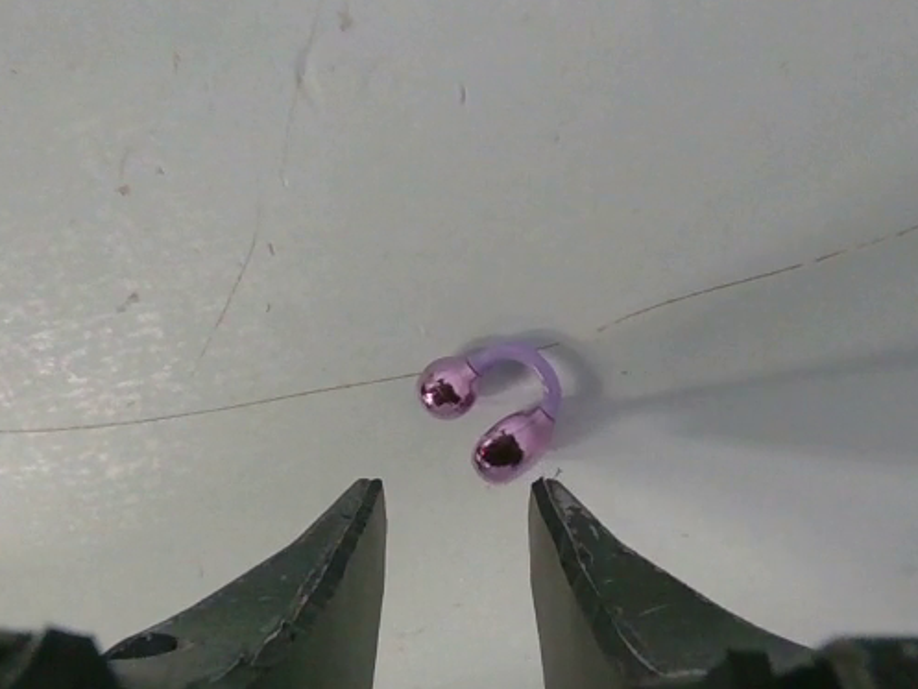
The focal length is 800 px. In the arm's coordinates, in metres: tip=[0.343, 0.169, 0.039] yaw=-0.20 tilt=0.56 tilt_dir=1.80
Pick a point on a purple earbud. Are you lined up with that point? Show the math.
Purple earbud: at (508, 447)
Going straight down, the gripper lands at: (480, 451)
Error right in the image ≈ 0.006 m
Error up in the image ≈ 0.001 m
Image right, in the arm's axes = (cos(yaw), sin(yaw)) = (cos(-0.20), sin(-0.20)) = (0.980, -0.199)
Image up, in the arm's axes = (-sin(yaw), cos(yaw)) = (0.199, 0.980)
Move = error right * image right + error up * image up = 0.006 * (0.980, -0.199) + 0.001 * (0.199, 0.980) = (0.006, 0.000) m
New position = tip + move = (0.343, 0.169) + (0.006, 0.000) = (0.349, 0.169) m
Distance to move = sqrt(0.006^2 + 0.000^2) = 0.006 m
Lined up (within 0.02 m)? 0.006 < 0.02, so yes
